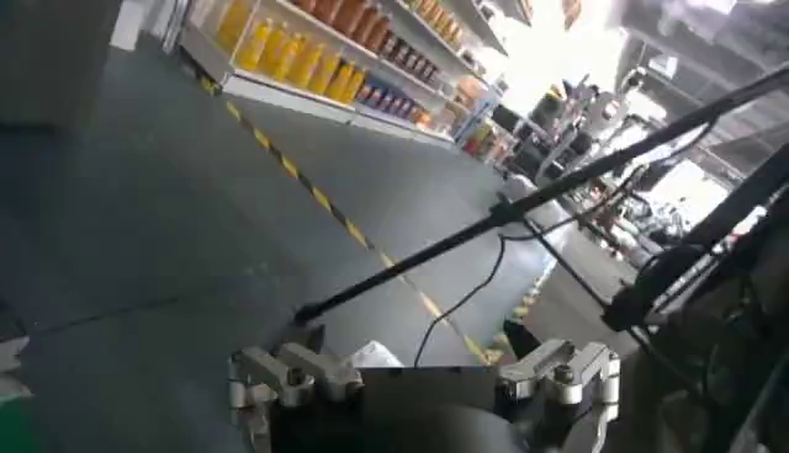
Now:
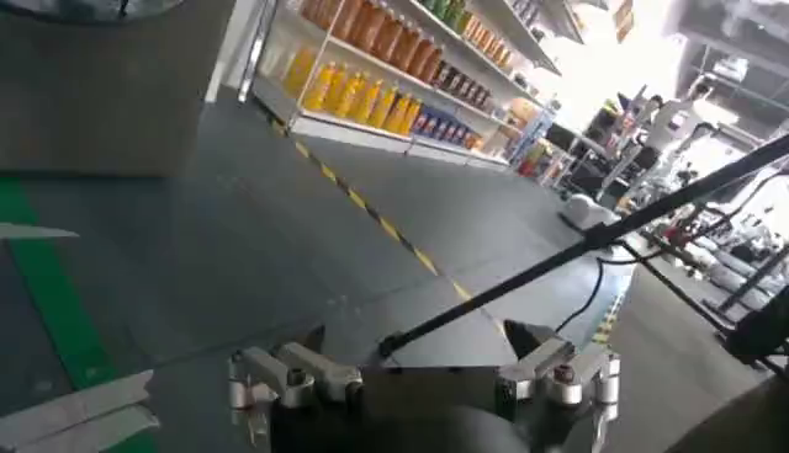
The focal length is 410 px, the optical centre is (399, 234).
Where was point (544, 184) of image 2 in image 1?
[487, 163]
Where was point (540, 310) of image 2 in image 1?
[464, 281]
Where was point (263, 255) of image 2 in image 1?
[176, 219]
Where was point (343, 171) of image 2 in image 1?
[277, 137]
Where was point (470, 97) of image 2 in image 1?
[417, 71]
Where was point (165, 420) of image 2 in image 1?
[41, 391]
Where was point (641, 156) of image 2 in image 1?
[576, 142]
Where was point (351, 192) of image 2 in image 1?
[284, 160]
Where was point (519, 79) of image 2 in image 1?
[467, 56]
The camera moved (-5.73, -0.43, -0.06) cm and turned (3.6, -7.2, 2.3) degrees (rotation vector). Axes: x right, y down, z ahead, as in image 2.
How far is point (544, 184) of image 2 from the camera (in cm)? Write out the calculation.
Match in image 1: (487, 163)
Lens distortion: small
Without the rotation = (487, 163) rotated by (-3.6, 7.2, -2.3) degrees = (539, 183)
Disparity in x = 539 - 544 = -5 px, too small to triangulate
Depth ≈ 479.4 cm
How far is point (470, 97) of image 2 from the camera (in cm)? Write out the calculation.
Match in image 1: (417, 71)
Lens distortion: small
Without the rotation = (417, 71) rotated by (-3.6, 7.2, -2.3) degrees = (462, 97)
Disparity in x = 462 - 470 = -8 px, too small to triangulate
Depth ≈ 287.0 cm
